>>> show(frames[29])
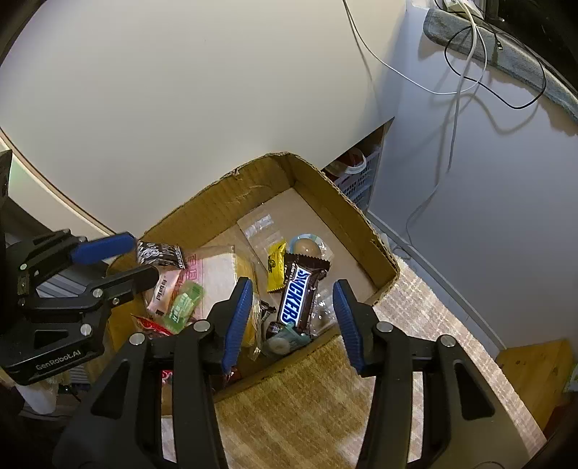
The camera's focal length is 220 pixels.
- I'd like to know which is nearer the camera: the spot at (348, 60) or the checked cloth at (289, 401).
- The checked cloth at (289, 401).
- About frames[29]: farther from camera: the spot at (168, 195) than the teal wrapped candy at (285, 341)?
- Yep.
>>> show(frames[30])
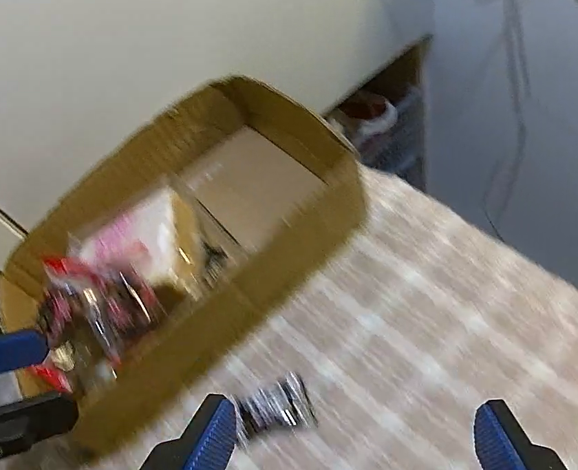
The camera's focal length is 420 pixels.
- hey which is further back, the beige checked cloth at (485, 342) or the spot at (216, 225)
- The spot at (216, 225).
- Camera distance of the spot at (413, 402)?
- 21.1 cm.
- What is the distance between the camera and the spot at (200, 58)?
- 39.4 cm.
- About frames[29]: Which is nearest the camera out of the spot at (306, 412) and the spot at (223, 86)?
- The spot at (306, 412).
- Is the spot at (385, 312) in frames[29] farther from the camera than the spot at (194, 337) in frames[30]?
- Nope.
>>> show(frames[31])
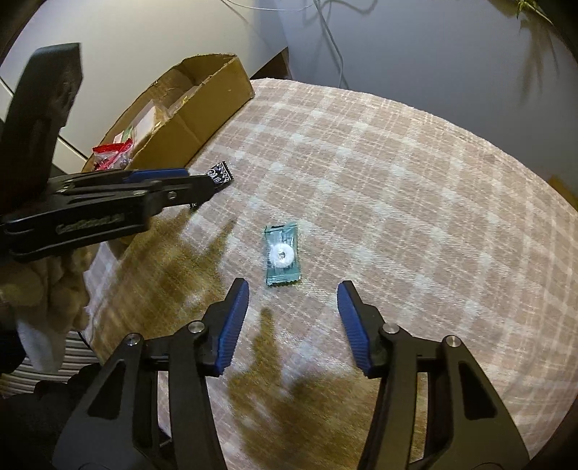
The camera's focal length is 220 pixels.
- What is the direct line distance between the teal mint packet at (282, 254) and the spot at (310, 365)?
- 8.2 cm.
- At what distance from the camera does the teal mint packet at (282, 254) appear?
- 15.9 cm.
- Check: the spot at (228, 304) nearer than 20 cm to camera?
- Yep.
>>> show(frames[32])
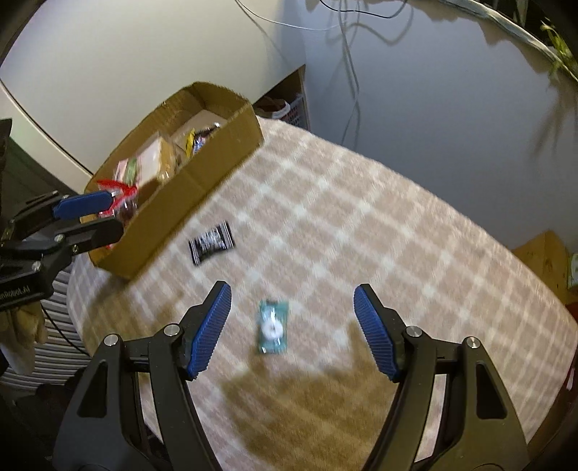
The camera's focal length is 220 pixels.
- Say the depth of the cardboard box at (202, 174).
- 21.8 cm.
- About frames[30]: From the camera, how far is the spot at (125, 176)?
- 33.1 cm.
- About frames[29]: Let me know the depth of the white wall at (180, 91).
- 16.9 cm.
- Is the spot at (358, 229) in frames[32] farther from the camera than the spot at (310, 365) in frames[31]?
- Yep.
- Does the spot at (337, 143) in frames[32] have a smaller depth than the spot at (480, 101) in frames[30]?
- Nope.
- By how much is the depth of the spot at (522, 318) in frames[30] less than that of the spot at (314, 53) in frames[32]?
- 28.3 cm.
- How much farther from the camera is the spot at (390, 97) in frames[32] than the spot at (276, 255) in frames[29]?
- 28.4 cm.
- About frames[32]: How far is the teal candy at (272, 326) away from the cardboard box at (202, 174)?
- 16.6 cm.
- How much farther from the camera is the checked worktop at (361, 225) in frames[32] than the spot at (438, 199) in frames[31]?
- 5.5 cm.
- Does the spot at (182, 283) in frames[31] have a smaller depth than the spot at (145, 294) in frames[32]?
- Yep.
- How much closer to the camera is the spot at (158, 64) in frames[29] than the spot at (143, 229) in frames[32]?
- 6.1 cm.
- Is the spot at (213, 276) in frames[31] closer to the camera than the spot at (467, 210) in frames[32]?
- Yep.
